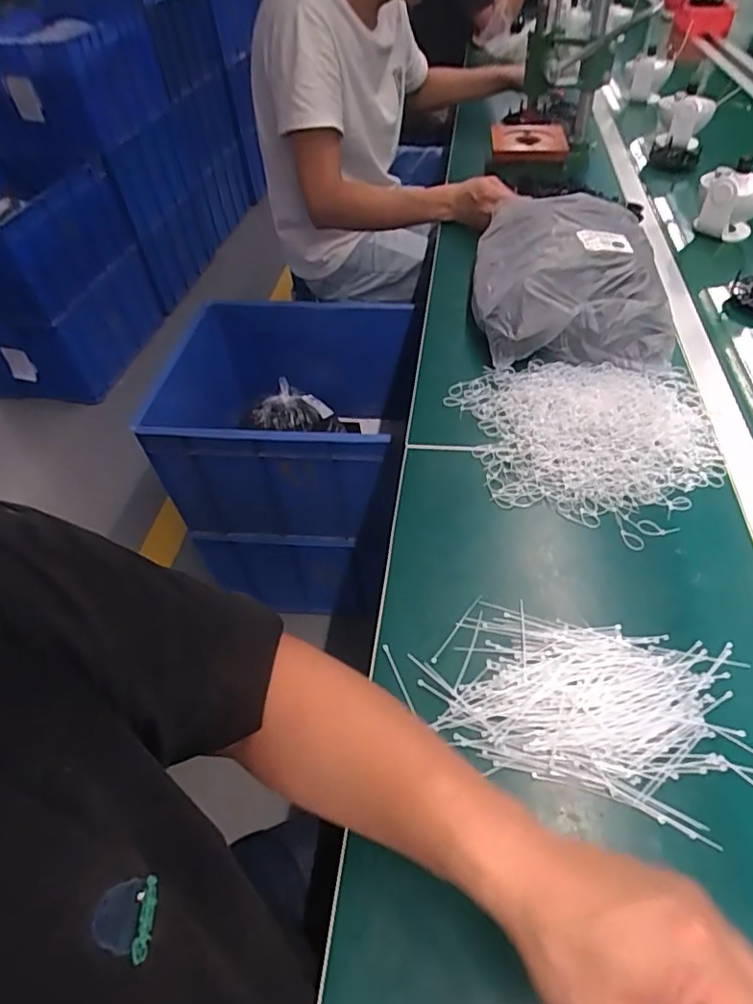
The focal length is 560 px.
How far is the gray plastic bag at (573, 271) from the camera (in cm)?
79.8
